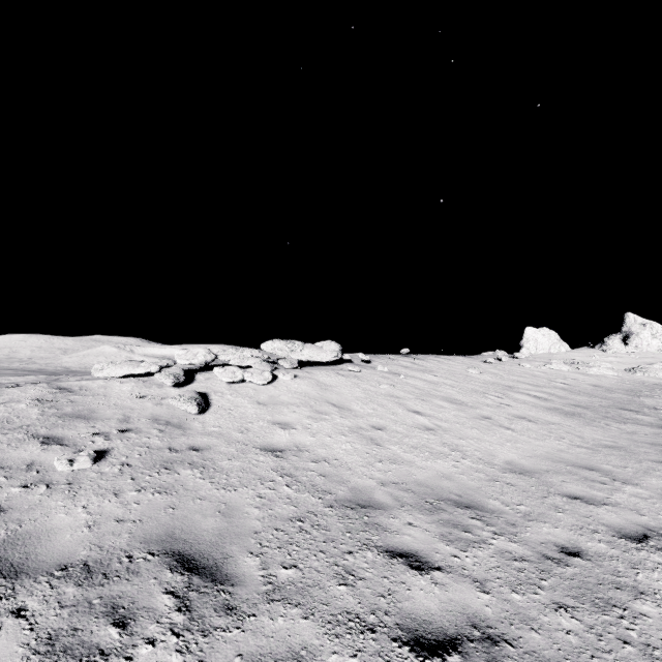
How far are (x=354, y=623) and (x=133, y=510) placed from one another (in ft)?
9.48

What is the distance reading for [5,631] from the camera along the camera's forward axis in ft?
8.04

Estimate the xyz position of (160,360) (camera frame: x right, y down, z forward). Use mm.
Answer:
(-5550, 962, 10797)

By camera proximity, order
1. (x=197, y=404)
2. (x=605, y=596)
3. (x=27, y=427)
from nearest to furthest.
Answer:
(x=605, y=596)
(x=27, y=427)
(x=197, y=404)

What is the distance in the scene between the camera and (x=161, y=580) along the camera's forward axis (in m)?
3.09

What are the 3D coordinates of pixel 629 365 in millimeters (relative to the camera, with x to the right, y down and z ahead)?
(17552, 2038, 19469)

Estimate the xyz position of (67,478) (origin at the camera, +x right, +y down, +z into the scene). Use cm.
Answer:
(-359, 201, 451)

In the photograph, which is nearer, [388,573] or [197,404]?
[388,573]

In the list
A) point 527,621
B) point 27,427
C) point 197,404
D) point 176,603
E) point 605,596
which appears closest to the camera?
point 176,603

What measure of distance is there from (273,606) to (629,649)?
3295mm

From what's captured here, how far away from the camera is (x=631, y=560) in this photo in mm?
4324

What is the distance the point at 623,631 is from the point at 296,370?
31.1 feet

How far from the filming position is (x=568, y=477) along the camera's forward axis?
6.88 m

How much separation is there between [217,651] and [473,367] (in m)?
16.4

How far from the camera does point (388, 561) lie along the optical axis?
3.79 metres

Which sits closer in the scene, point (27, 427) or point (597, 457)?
point (27, 427)

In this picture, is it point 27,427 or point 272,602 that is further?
point 27,427

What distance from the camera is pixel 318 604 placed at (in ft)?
10.1

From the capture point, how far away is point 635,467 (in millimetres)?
7594

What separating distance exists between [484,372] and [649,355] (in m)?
13.3

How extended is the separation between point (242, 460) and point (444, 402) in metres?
7.31

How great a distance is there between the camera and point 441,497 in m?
5.53

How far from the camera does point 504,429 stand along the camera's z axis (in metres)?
9.32
